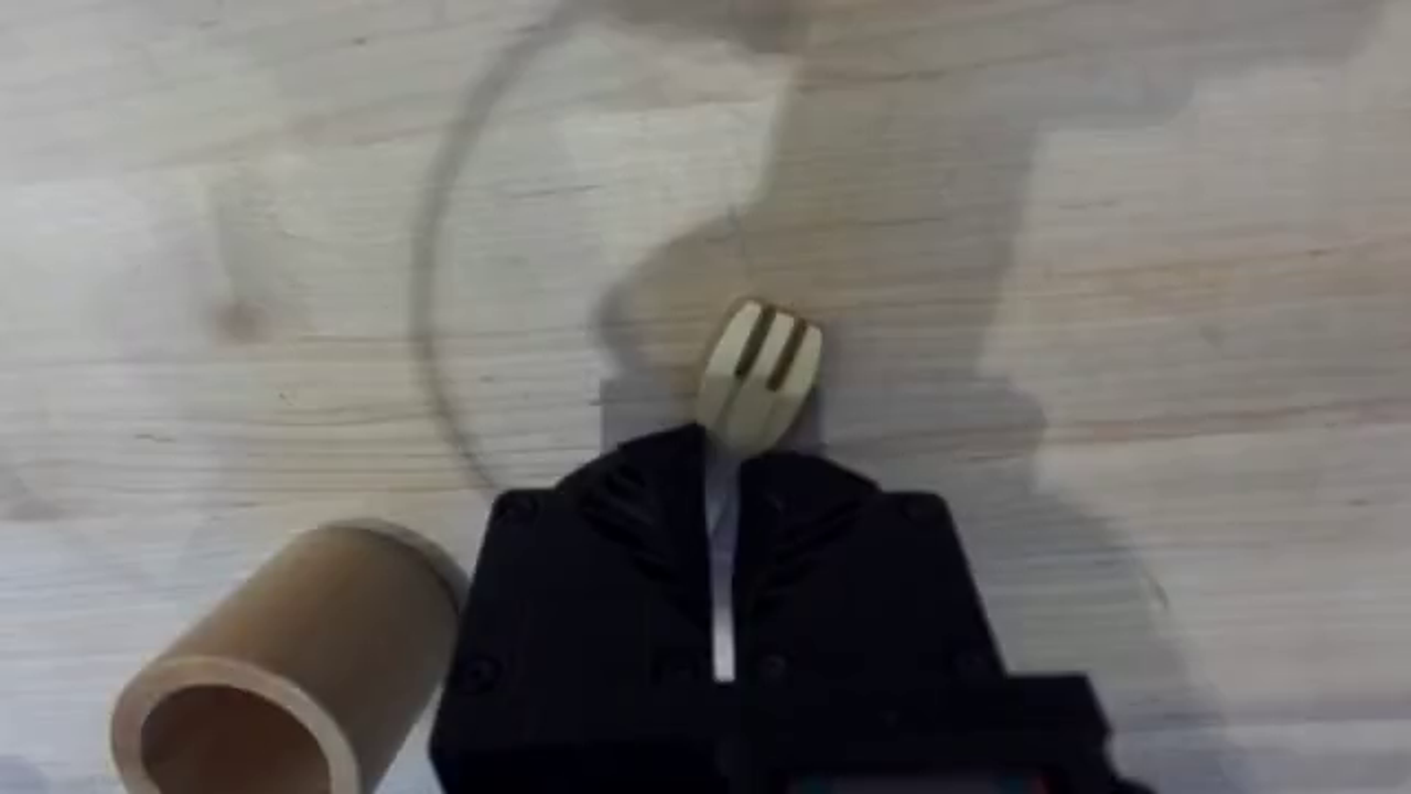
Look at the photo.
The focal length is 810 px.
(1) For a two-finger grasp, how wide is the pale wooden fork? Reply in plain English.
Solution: The span of the pale wooden fork from edge to edge is 2.8 cm.
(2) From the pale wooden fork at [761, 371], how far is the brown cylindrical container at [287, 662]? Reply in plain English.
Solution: Measured point to point, the pale wooden fork and the brown cylindrical container are 12.6 cm apart.
